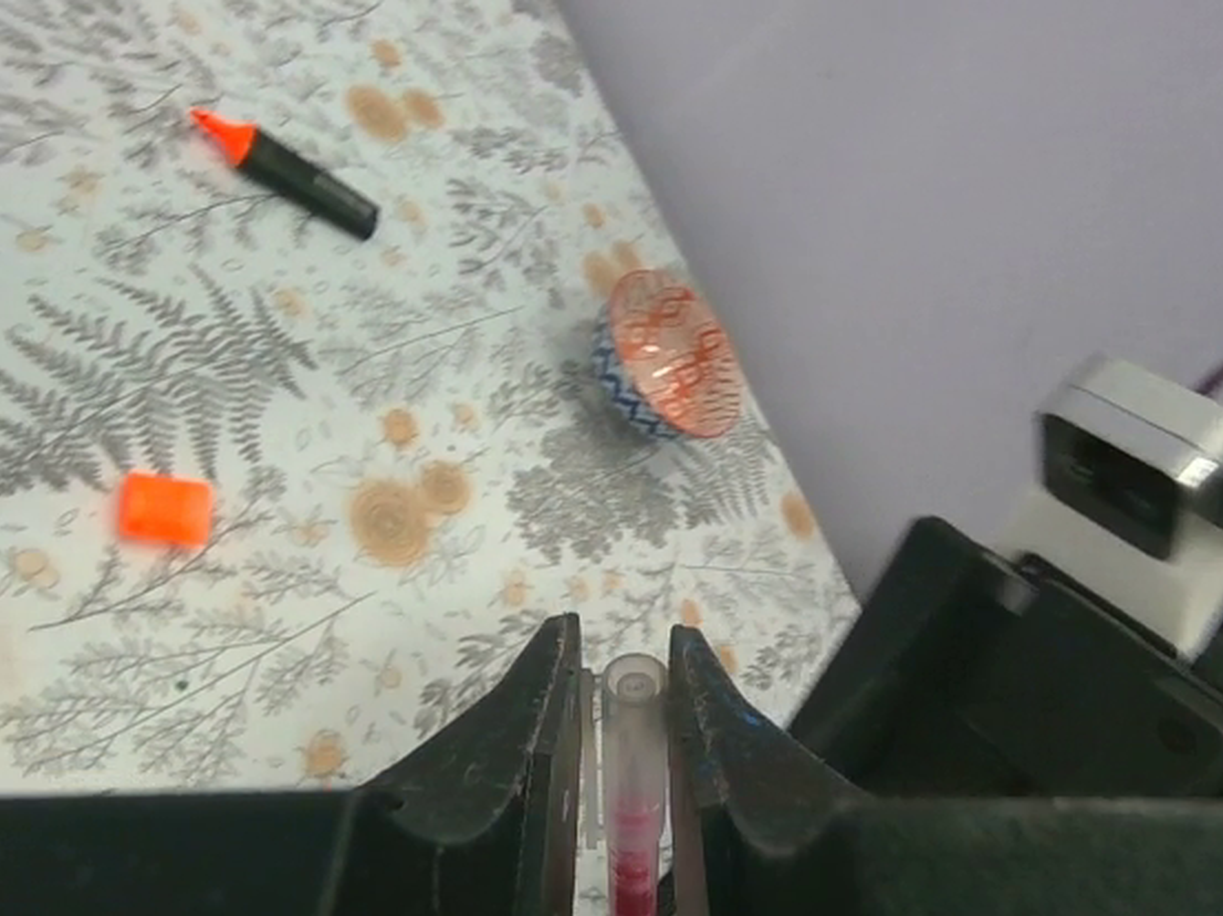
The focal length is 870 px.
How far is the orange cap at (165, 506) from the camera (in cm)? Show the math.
Physical span ≈ 2.5 cm
Edges: (161, 540), (170, 479)
Span in pixels = √((170 − 161)² + (540 − 479)²) = 62 px
Distance = focal length × physical span ÷ span in pixels = 870 × 2.5 ÷ 62 = 35.1 cm
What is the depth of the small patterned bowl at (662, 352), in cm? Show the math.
Physical span ≈ 11.4 cm
Edges: (617, 286), (713, 437)
Span in pixels = √((713 − 617)² + (437 − 286)²) = 179 px
Distance = focal length × physical span ÷ span in pixels = 870 × 11.4 ÷ 179 = 55.4 cm
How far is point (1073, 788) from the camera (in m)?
0.212
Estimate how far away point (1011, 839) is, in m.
0.033
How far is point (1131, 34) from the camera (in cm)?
53.3
